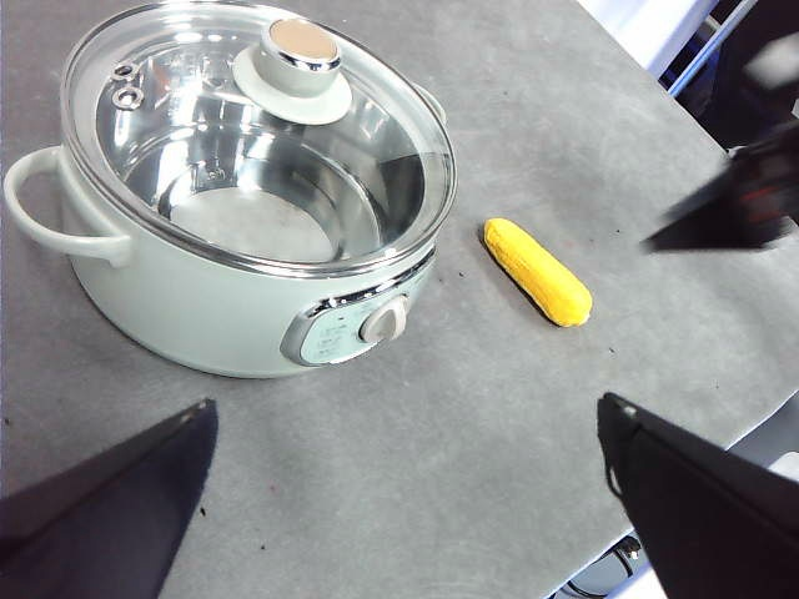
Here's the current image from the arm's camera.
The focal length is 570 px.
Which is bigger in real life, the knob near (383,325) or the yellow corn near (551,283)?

the yellow corn

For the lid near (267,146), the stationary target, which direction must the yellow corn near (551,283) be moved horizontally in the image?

left

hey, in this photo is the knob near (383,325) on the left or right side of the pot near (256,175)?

right

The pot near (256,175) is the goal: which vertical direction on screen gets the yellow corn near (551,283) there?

up

